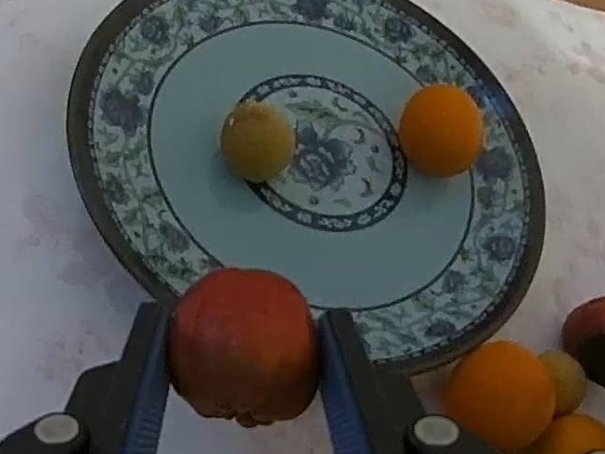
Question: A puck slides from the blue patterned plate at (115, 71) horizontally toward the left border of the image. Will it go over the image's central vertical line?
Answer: No.

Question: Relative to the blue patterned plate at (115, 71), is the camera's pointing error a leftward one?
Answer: No.

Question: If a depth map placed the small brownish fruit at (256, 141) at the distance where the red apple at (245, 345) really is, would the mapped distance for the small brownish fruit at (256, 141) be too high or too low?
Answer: Too low.

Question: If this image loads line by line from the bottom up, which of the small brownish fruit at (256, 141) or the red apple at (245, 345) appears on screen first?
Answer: The red apple.

